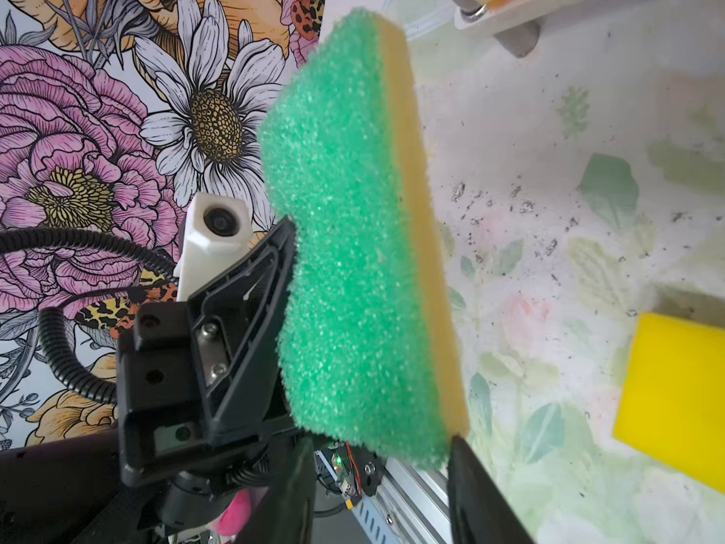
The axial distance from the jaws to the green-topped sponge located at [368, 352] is 12 mm.
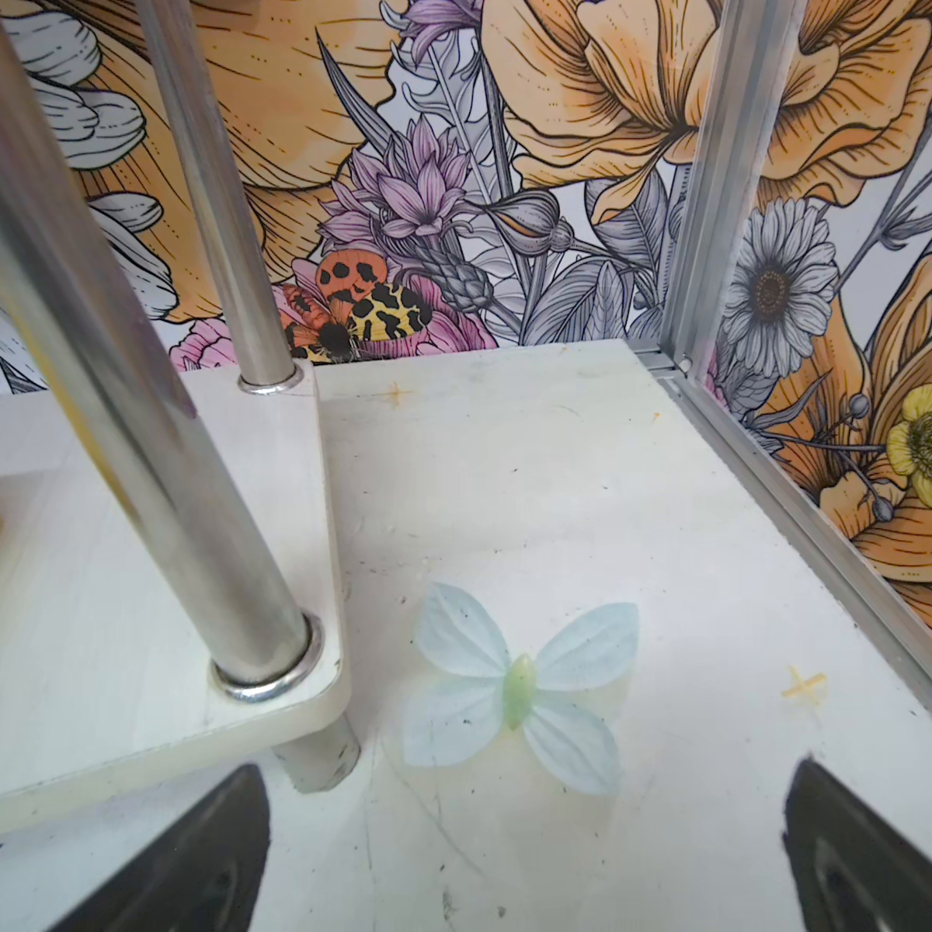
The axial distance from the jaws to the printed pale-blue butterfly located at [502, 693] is 100 mm.
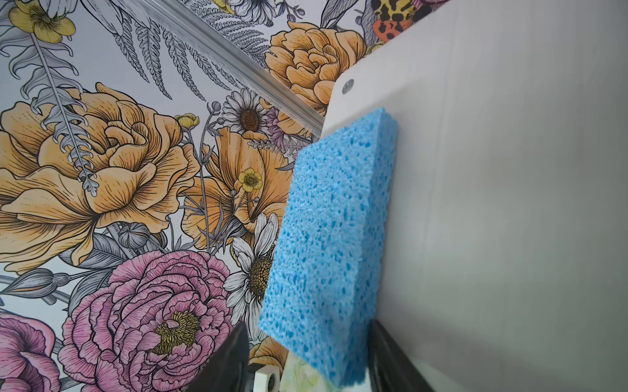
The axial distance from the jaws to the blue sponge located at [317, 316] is 11 mm.
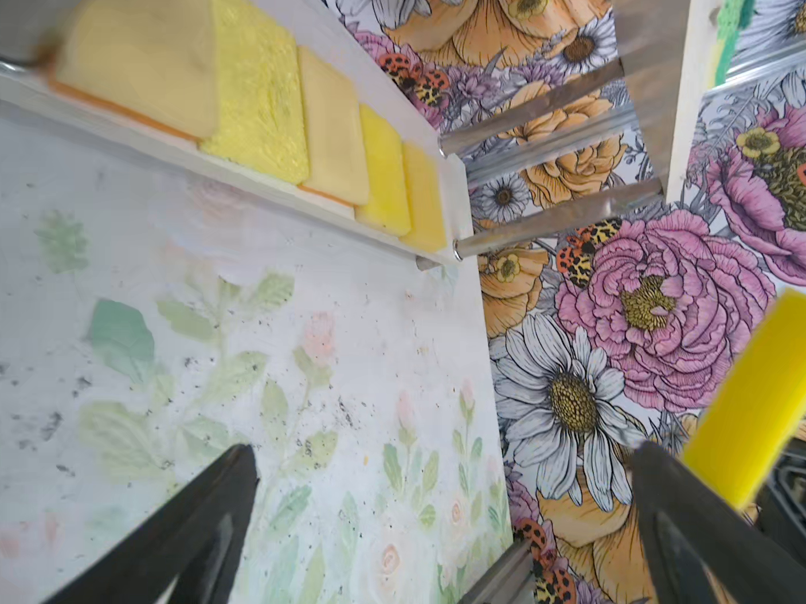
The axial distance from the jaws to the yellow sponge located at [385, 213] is 286 mm.
